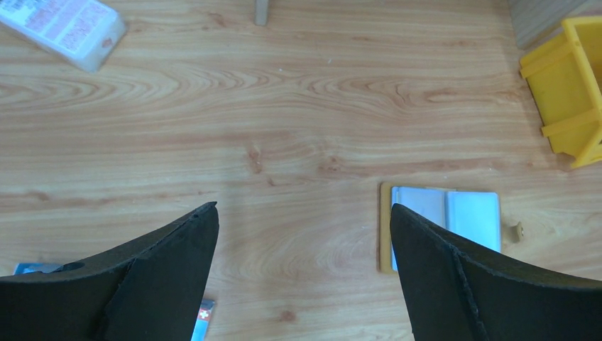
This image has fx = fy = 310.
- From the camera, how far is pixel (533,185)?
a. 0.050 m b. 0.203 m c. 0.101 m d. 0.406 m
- d.
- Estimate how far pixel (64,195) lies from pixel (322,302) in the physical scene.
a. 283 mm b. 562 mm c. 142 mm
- a.
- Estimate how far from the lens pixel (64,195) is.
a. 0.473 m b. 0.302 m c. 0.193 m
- b.
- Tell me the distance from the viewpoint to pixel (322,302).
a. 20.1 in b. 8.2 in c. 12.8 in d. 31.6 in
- c.
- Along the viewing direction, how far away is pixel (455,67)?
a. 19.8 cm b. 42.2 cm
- b.
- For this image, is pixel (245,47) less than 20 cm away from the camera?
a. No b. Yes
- a.
